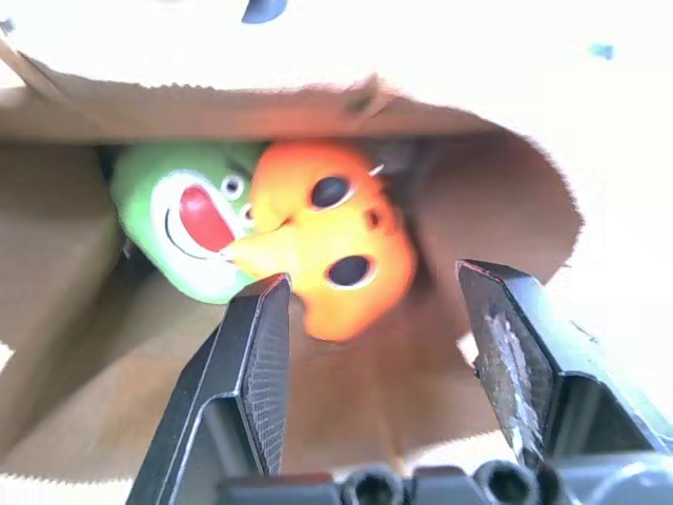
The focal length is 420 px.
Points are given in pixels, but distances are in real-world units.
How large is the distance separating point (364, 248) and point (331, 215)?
1.9 centimetres

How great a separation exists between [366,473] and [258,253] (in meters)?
0.120

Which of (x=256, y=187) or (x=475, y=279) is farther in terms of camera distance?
(x=256, y=187)

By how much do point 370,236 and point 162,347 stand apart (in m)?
0.101

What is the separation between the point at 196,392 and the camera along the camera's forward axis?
0.065 metres

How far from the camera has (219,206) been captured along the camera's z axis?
0.177m

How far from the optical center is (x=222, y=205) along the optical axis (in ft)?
0.579

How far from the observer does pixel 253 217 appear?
0.582 ft

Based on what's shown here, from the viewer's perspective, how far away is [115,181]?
18.0cm

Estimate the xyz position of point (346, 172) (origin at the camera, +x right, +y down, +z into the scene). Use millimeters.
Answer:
(6, -33, 168)

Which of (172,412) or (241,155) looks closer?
(172,412)

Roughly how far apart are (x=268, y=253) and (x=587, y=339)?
125 millimetres

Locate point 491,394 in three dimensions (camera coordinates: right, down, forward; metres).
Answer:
(0.034, 0.030, 0.088)

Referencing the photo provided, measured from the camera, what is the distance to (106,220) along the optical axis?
184 millimetres

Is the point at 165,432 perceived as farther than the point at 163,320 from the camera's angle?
No

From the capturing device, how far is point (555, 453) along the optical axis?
6.8cm

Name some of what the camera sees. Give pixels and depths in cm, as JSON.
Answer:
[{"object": "orange toy", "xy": [331, 247], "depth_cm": 16.7}, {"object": "green toy", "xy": [179, 226], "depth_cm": 17.8}]

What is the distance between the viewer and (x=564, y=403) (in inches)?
2.53
